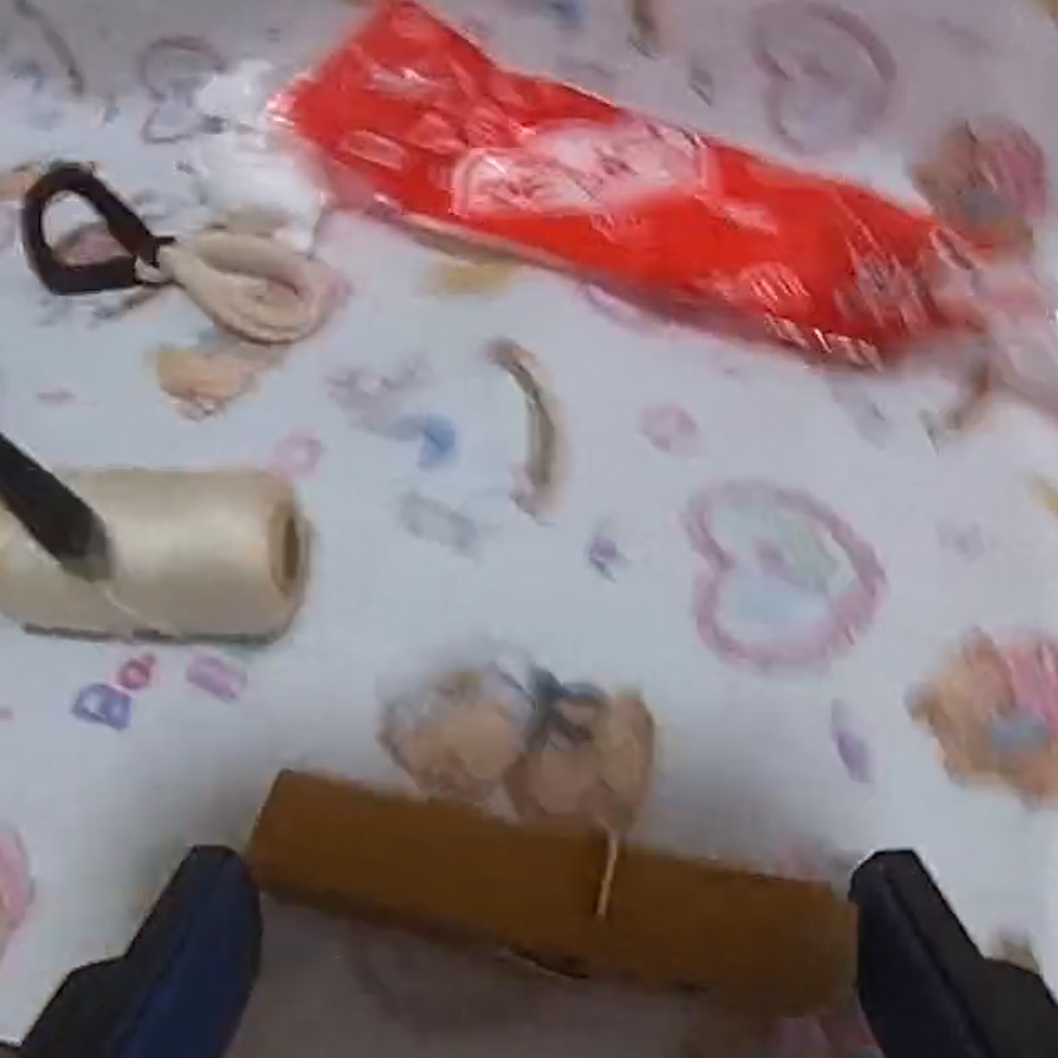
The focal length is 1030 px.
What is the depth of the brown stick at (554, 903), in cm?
11.8
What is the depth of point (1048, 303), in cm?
19.6
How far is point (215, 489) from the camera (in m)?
0.138
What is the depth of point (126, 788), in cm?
13.3
